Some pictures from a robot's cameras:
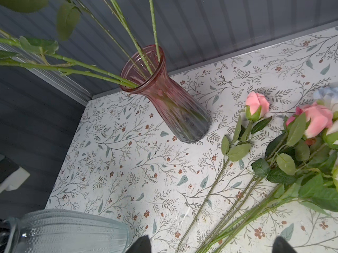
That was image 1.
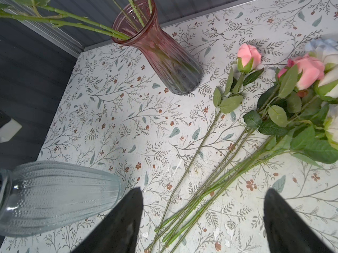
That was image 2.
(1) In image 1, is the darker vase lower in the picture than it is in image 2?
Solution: Yes.
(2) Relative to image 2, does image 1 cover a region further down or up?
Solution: Up.
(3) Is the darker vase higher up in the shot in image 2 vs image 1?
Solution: Yes.
